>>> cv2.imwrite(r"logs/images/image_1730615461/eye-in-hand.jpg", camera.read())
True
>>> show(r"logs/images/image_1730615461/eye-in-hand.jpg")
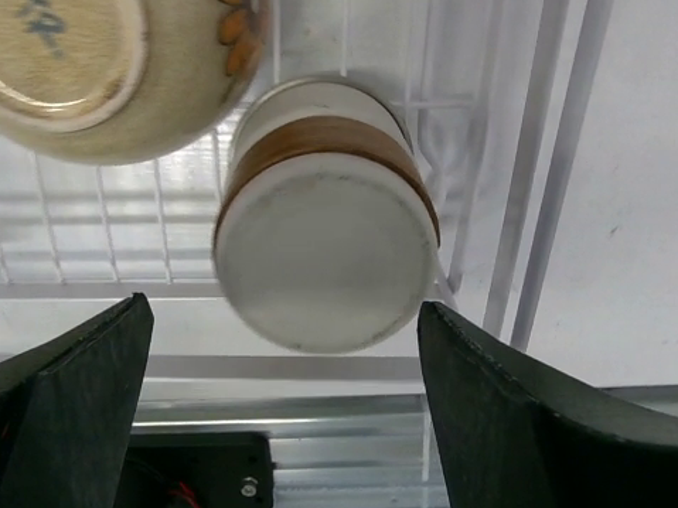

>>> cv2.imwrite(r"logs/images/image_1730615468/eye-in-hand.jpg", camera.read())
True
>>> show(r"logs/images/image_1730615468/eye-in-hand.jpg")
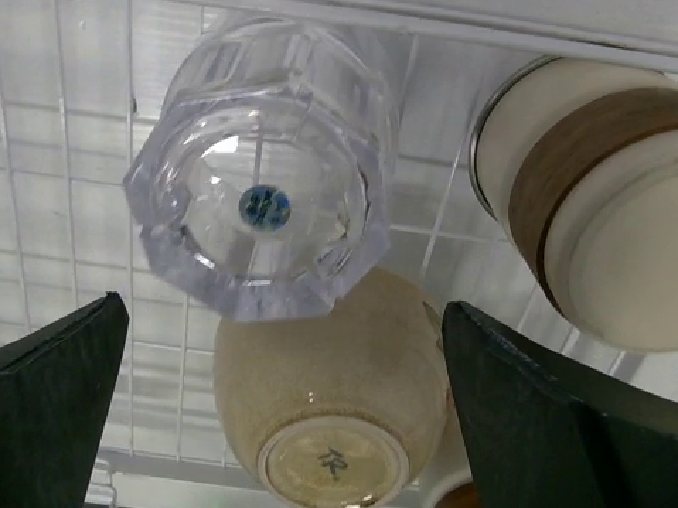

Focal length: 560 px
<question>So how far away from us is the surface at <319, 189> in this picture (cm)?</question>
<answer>13.0</answer>
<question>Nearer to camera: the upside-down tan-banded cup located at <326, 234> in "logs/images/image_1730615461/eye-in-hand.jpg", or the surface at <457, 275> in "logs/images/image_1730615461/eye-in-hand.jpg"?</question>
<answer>upside-down tan-banded cup located at <326, 234> in "logs/images/image_1730615461/eye-in-hand.jpg"</answer>
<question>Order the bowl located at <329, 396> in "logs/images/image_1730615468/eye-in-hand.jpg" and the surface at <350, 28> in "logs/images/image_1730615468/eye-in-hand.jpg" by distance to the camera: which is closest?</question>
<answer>bowl located at <329, 396> in "logs/images/image_1730615468/eye-in-hand.jpg"</answer>
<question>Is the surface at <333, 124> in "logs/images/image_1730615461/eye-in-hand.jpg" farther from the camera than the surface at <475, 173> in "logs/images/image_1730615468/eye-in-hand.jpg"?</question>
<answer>No.</answer>
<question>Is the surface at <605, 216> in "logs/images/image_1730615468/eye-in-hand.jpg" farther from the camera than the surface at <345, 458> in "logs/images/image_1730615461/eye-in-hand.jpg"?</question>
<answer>No.</answer>
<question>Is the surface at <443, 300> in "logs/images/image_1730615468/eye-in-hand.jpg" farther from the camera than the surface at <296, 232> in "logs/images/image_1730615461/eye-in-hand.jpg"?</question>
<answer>Yes.</answer>
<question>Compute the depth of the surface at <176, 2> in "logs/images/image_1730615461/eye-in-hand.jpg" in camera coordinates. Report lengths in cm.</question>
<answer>14.9</answer>
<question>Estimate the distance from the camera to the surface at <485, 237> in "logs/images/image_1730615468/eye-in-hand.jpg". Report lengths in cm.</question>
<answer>29.2</answer>
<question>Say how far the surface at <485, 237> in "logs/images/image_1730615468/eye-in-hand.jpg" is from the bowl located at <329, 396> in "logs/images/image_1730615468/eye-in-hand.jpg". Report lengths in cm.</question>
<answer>13.2</answer>
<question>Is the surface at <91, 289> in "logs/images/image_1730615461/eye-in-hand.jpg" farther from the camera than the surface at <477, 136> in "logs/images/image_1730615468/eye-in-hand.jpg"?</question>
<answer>Yes.</answer>
